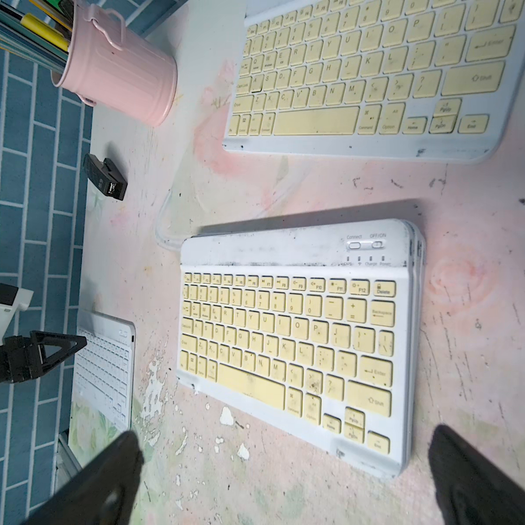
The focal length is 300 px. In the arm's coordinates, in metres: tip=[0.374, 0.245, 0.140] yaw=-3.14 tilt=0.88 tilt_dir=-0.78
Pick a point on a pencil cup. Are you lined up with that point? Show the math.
Pencil cup: at (126, 77)
Going straight down, the gripper lands at: (399, 378)
Gap right in the picture ≈ -0.288 m
Gap up in the picture ≈ 0.292 m
Picture right, in the arm's axes = (cos(yaw), sin(yaw)) = (cos(-3.14), sin(-3.14)) = (-1.000, -0.002)
Picture up, in the arm's axes = (-sin(yaw), cos(yaw)) = (0.002, -1.000)
Move = gap right × picture right + gap up × picture up = -0.288 × (-1.000, -0.002) + 0.292 × (0.002, -1.000) = (0.289, -0.291) m
Target = tip + move = (0.374, 0.245) + (0.289, -0.291) = (0.663, -0.046) m
Length of the move = √(0.289² + (-0.291)²) = 0.410 m
Lined up (within 0.02 m)? 0.410 ≥ 0.02, so no
